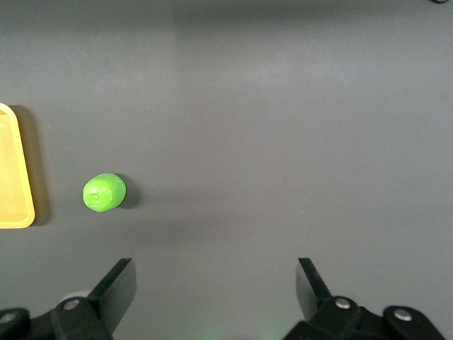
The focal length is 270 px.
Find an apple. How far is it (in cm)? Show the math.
Location: (105, 193)
Edge pixels: (96, 176), (112, 208)
Size in pixels = √((112 - 96)² + (208 - 176)²) = 36 px
Actual size ≈ 7.0 cm
Depth = focal length × actual size / size in pixels = 270 × 7.0 / 36 = 52.5 cm
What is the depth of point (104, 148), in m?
0.577
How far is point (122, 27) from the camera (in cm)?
52.7
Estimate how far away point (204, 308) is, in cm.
64.9
